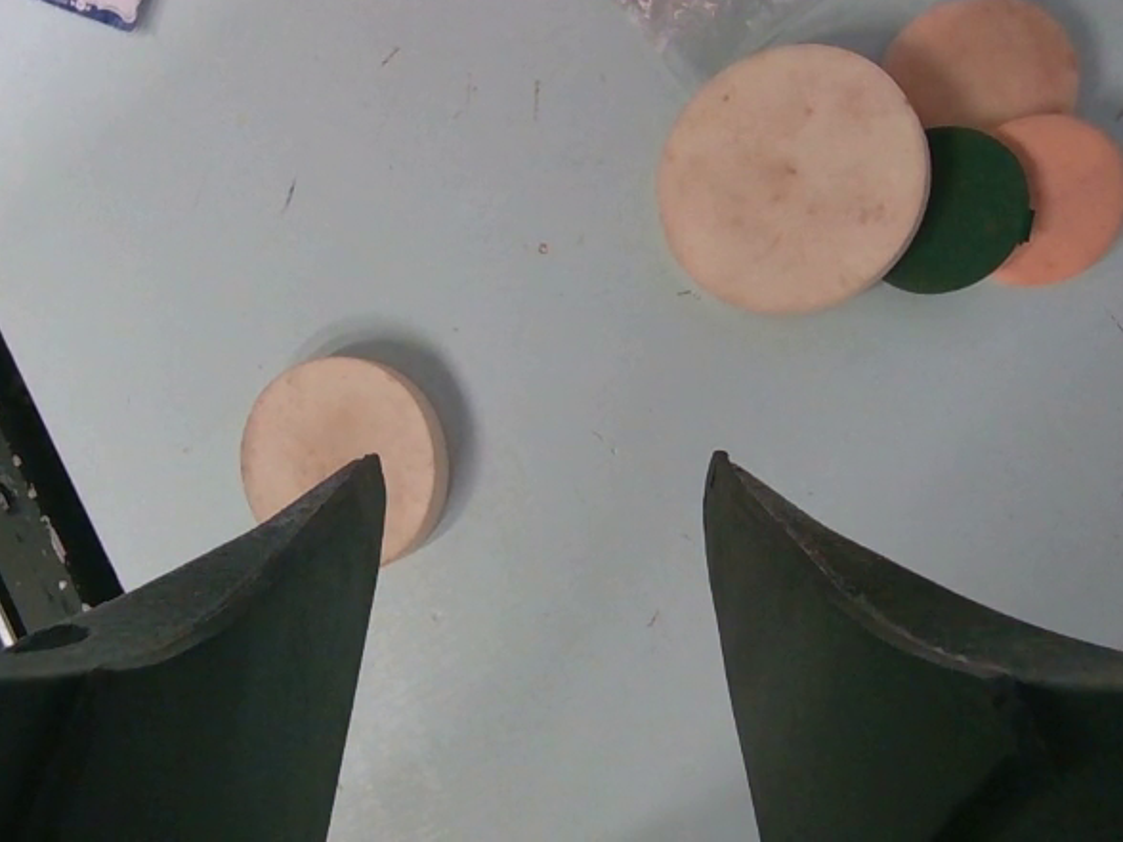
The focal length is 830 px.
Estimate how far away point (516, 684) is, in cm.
31.7
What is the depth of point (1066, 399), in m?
0.263
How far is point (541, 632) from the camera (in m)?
0.314
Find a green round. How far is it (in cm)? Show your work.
Position in the image: (967, 210)
Edges: (946, 292), (991, 136)
Span in the image = √((991 − 946)² + (292 − 136)²) = 162 px
Actual span ≈ 4.9 cm
Depth = focal length × actual span ÷ span in the image = 830 × 4.9 ÷ 162 = 25.1 cm
